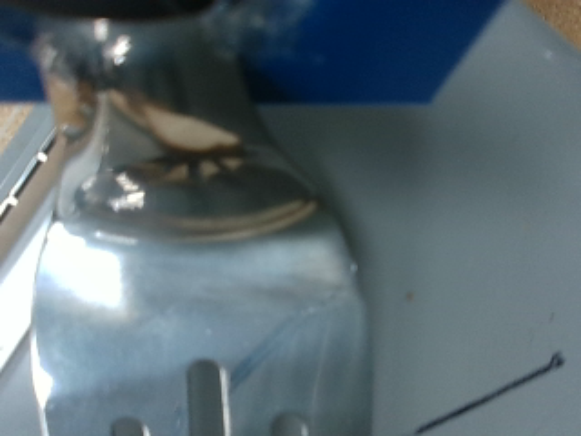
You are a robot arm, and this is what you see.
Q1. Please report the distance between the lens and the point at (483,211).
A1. Roughly 10.4 centimeters.

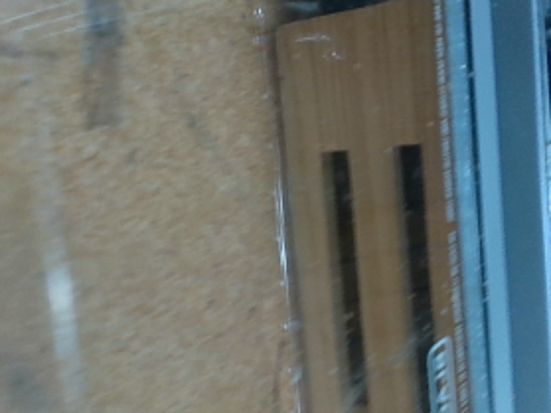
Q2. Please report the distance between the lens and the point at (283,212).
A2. Roughly 20.6 centimeters.

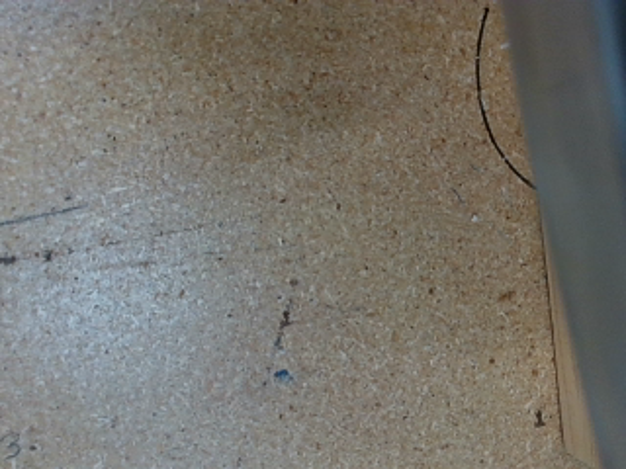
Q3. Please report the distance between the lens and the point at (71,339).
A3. Roughly 20.6 centimeters.

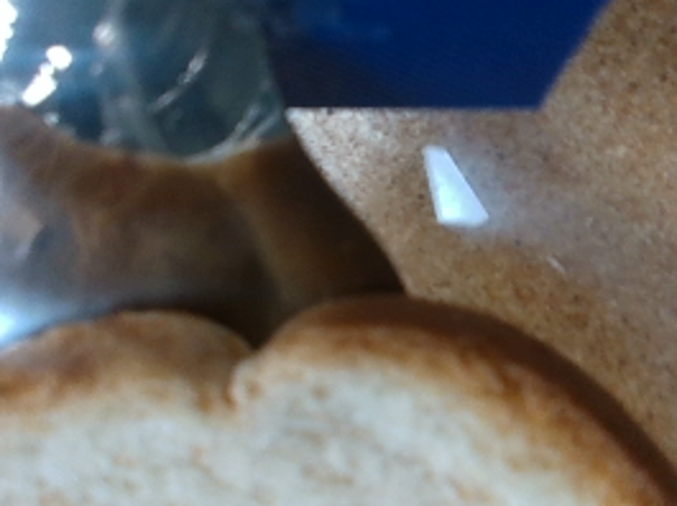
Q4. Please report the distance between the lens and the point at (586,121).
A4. Roughly 12.8 centimeters.

